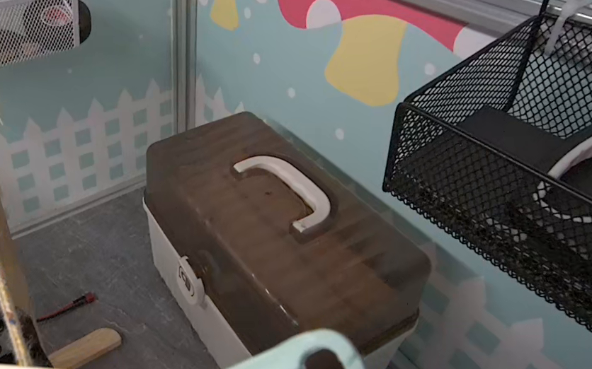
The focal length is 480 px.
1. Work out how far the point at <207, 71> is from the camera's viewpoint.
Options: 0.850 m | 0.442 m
0.850 m
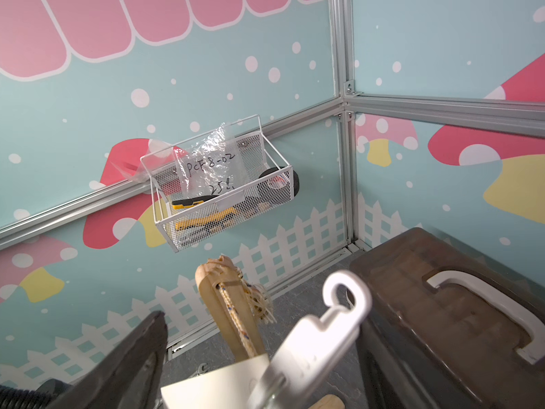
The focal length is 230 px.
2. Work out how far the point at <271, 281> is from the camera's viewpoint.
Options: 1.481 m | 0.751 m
0.751 m
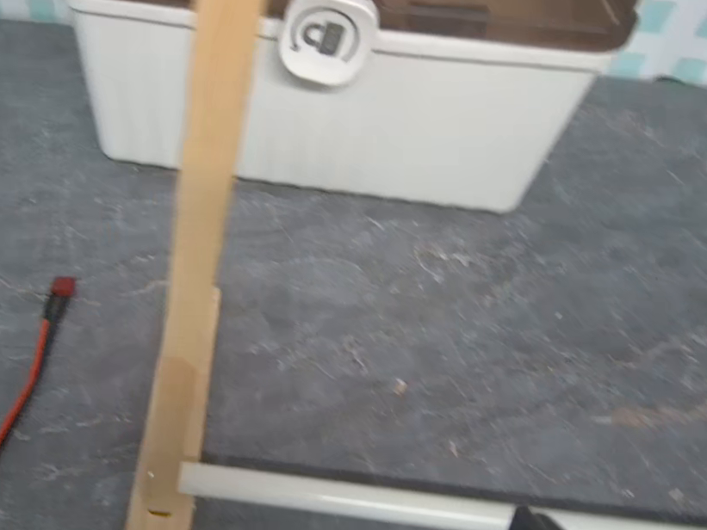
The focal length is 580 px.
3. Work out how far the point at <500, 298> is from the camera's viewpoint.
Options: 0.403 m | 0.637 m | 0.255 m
0.403 m
